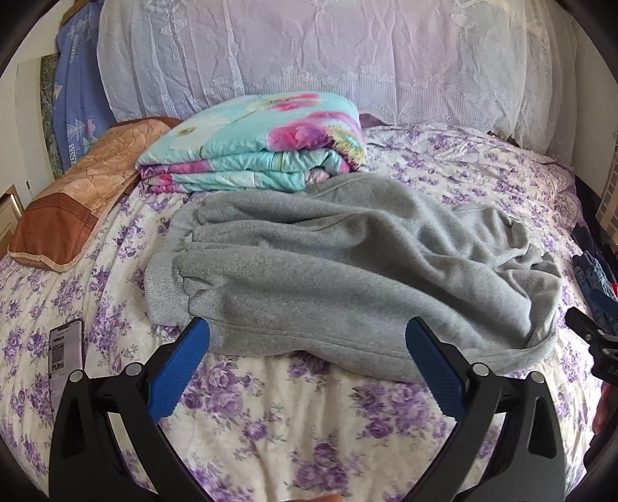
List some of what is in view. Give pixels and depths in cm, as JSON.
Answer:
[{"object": "pants", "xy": [348, 278], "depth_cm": 20.4}, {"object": "bed", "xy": [309, 433], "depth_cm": 14.6}]

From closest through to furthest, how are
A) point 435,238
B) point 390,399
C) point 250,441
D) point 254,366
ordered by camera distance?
point 250,441 → point 390,399 → point 254,366 → point 435,238

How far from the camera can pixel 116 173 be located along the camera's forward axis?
0.366m

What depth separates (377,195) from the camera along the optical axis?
312mm

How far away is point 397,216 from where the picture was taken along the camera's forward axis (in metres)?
0.282

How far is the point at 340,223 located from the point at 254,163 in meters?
0.197

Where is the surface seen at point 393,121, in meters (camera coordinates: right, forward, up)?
(0.273, 0.637, 0.420)

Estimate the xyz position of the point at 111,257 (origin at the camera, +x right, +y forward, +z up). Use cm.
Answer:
(-28.0, 25.6, -0.6)

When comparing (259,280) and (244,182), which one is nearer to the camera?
(259,280)

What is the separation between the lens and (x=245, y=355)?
0.194 m

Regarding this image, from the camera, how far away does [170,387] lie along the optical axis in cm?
6.6

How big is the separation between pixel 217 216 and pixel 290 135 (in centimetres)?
16.8

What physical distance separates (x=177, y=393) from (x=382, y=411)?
0.154 m

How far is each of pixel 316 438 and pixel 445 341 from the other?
0.151 meters

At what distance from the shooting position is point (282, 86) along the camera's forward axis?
583 millimetres

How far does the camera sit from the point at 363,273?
20.7cm

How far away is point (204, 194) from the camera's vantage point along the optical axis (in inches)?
15.21

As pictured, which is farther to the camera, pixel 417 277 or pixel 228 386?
pixel 417 277
